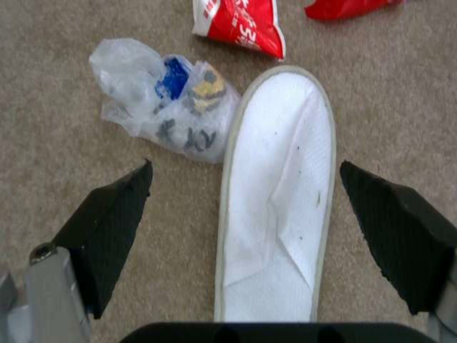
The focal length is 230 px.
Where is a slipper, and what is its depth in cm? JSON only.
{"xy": [278, 199], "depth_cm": 20.1}
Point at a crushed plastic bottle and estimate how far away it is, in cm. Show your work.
Pixel: (166, 104)
Opposite edges: (96, 78), (231, 120)
Size in the image = sqrt((231 - 96)^2 + (120 - 78)^2) = 141 px
Physical size ≈ 13.5 cm
Distance = focal length * physical size / size in the image = 230 * 13.5 / 141 = 22.0 cm
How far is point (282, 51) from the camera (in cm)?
26.0
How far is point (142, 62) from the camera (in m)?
0.21
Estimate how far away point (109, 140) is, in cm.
25.9
